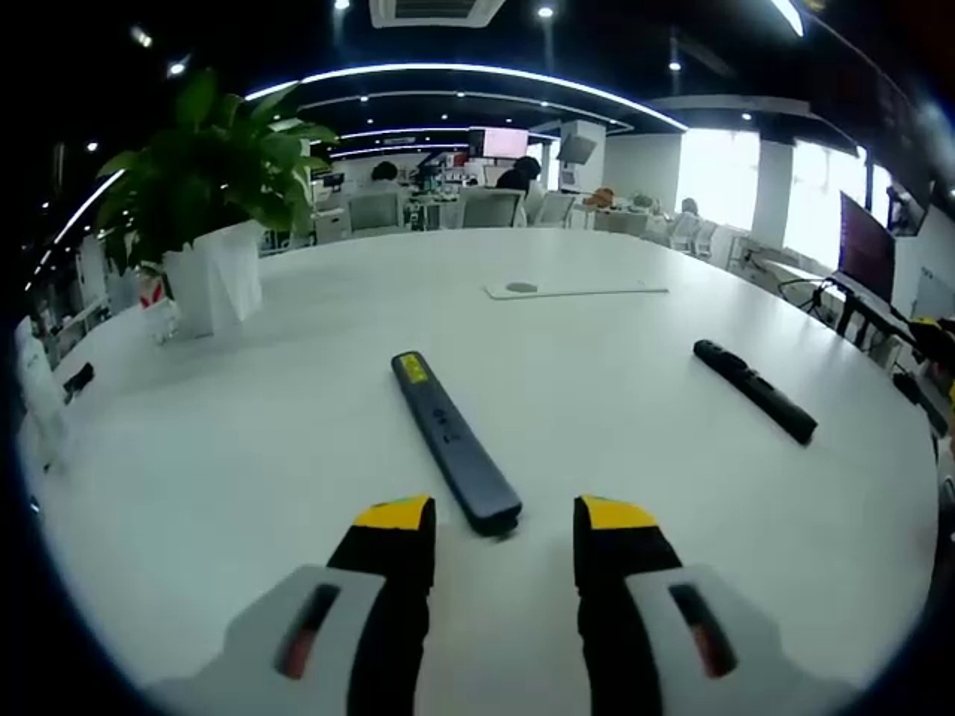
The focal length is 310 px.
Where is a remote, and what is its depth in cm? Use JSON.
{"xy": [488, 500], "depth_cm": 12.7}
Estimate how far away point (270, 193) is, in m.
0.25
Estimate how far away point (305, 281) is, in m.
0.45
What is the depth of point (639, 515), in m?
0.09
